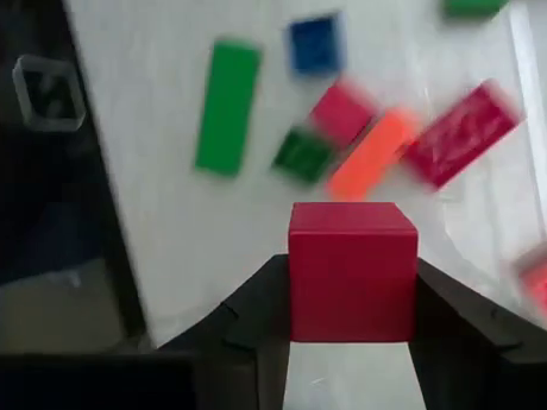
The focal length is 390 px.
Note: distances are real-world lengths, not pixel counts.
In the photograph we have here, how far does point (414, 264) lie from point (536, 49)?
0.211 meters

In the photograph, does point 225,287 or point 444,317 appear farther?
point 225,287

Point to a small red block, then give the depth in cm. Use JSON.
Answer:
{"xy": [352, 270], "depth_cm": 8.7}

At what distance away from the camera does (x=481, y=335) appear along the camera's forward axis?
0.061m

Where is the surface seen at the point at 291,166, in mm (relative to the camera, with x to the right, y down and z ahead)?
(12, -25, 251)

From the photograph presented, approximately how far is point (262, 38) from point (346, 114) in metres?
0.086

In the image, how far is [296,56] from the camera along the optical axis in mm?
237

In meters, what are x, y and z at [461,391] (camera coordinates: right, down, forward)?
(0.035, 0.034, 0.067)

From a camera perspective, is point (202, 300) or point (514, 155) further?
point (202, 300)

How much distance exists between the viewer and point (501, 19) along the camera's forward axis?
219mm

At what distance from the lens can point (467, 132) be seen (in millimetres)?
216

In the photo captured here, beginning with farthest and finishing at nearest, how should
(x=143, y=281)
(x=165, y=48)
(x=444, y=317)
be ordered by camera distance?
(x=143, y=281) → (x=165, y=48) → (x=444, y=317)

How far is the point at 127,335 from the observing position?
33.8 cm

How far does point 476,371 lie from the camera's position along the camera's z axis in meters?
0.062

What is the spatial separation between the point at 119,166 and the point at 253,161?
0.362 ft

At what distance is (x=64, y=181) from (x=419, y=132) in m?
0.281

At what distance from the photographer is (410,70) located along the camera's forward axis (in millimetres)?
239

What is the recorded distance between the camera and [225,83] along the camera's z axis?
10.36 inches
